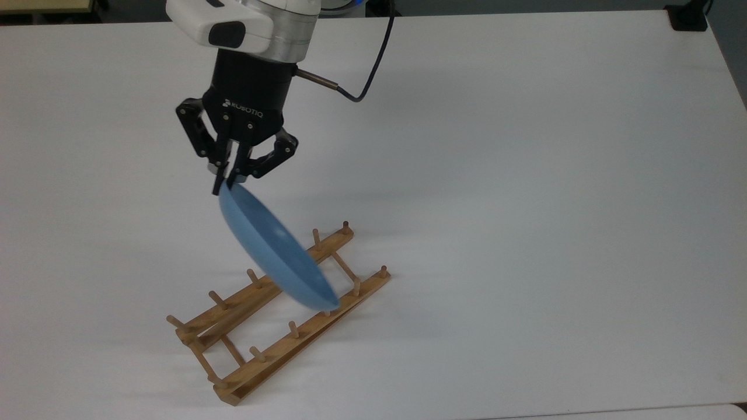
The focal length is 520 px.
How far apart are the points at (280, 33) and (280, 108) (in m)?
0.086
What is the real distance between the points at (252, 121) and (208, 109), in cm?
4.7
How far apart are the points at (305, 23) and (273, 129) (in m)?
0.118
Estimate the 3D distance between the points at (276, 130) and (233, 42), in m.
0.114
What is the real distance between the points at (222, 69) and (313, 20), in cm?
9.9
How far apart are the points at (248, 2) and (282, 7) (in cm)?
2.9
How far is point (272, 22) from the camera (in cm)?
45.3
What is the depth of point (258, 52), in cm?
46.7
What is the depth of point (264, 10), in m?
0.449
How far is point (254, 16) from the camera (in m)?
0.443
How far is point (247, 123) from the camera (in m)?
0.530
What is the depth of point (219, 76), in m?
0.499
